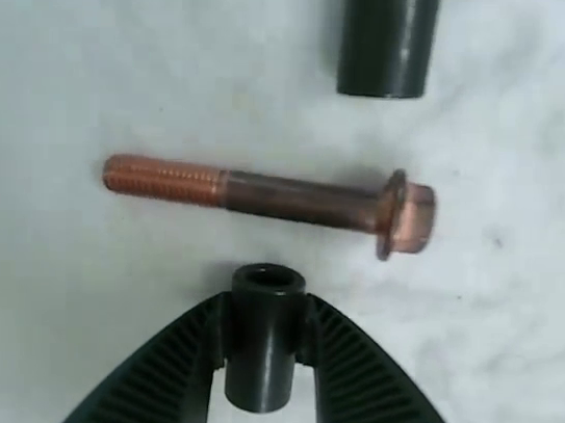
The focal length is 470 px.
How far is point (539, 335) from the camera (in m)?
0.139
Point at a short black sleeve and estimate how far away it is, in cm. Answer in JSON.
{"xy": [263, 360], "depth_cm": 12.5}
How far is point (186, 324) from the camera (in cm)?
11.7
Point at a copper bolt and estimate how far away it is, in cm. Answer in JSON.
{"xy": [265, 194], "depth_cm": 12.4}
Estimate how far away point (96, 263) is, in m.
0.143
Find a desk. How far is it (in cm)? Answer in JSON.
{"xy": [27, 78], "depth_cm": 12.4}
